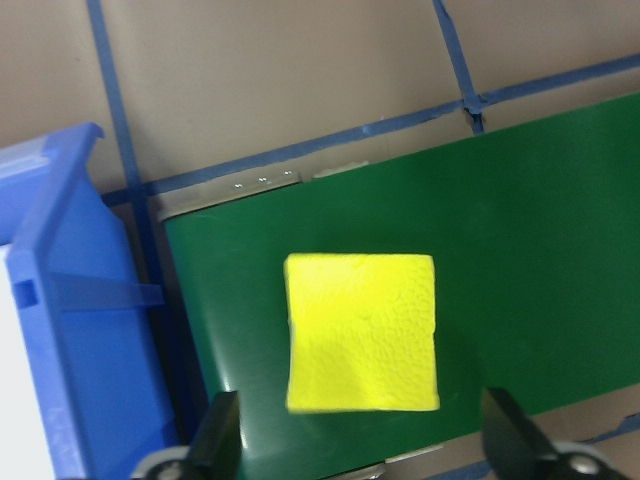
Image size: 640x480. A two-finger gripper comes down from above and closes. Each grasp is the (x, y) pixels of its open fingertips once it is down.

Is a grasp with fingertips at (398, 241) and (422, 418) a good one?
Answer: Yes

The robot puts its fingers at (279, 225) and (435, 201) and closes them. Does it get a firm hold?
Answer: No

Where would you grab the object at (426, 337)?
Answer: [[270, 331], [449, 325]]

